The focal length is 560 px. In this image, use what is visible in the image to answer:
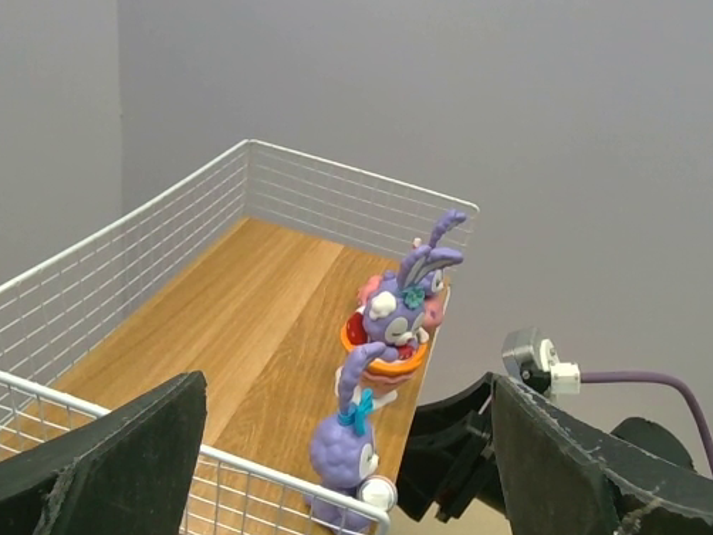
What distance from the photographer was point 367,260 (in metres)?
0.467

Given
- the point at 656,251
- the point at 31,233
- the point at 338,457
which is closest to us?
the point at 338,457

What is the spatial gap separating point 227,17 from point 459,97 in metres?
0.270

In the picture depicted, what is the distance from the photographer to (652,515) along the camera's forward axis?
2.44 inches

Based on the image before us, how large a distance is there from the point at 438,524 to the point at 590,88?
579mm

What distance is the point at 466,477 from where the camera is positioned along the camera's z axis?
0.389 m

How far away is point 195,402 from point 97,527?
0.052 meters

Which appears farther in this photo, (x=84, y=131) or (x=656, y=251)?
(x=656, y=251)

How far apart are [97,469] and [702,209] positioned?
2.424 ft

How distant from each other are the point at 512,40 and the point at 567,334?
405 millimetres

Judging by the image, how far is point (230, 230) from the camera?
1.539 feet

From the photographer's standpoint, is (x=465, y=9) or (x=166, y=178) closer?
(x=465, y=9)

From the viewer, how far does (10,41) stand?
50.4cm

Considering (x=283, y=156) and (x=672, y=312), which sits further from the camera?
(x=672, y=312)

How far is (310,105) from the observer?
66.0 centimetres

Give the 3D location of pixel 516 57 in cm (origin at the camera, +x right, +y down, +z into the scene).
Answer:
(17.2, -22.6, 60.0)

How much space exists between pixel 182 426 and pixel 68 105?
22.84 inches

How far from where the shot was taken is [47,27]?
1.790ft

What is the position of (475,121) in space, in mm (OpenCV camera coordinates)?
(137, -168, 641)

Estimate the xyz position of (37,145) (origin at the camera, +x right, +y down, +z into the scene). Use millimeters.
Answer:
(-318, -121, 566)

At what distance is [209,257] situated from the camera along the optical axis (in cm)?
42.8

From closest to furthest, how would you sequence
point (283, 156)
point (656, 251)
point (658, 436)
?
point (658, 436)
point (283, 156)
point (656, 251)

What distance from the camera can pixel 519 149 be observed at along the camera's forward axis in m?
0.650
